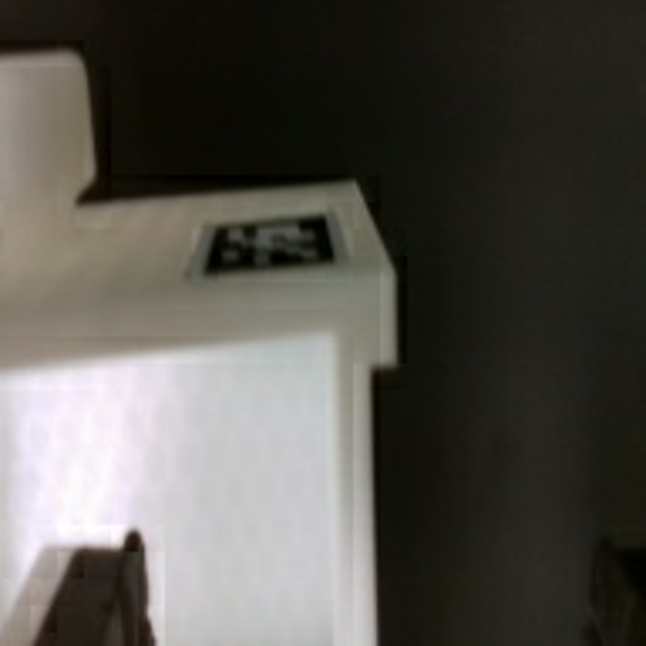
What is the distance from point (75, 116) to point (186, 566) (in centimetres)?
6.4

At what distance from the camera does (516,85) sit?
4.46 inches

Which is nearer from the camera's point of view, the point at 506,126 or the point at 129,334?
the point at 129,334

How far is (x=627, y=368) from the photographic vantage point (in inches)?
4.95

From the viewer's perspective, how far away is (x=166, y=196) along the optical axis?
0.369ft

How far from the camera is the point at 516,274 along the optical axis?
120 millimetres

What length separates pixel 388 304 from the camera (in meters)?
0.07

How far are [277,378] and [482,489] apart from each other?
0.05 metres

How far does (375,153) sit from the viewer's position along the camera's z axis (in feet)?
0.37

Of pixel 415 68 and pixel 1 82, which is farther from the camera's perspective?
pixel 415 68

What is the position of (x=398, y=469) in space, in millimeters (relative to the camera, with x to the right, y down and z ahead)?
(18, 20, 126)

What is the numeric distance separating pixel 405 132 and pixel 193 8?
1.81 inches

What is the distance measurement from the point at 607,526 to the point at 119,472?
117 millimetres

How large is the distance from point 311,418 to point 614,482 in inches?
2.97

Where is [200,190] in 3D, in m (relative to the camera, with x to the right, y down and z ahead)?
(-0.026, -0.016, 0.113)

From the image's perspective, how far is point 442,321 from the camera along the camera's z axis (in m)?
0.12

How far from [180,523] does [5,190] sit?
0.185 feet

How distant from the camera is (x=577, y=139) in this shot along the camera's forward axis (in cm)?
11.6

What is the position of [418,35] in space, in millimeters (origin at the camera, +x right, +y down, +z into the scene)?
(20, -34, 110)

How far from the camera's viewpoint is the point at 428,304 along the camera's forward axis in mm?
120

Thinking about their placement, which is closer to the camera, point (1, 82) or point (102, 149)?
point (1, 82)
